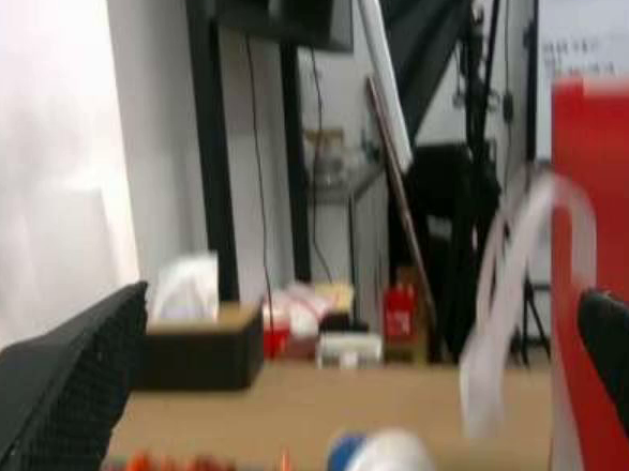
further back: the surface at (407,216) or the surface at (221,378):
the surface at (407,216)
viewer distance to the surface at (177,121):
0.98 m
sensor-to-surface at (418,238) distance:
2.84 m
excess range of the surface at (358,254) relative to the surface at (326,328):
0.72 m
